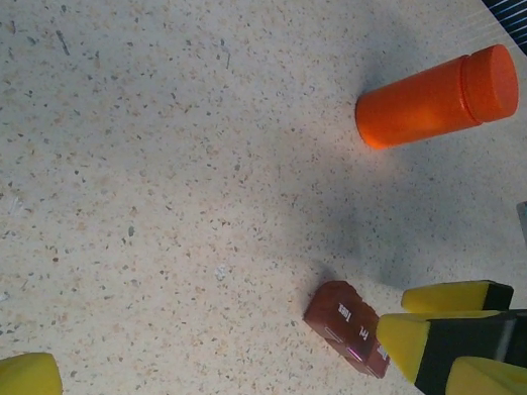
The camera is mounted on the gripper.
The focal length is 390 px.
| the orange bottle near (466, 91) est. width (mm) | 50 |
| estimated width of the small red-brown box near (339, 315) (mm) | 43 |
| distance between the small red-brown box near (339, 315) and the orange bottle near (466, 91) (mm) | 180 |
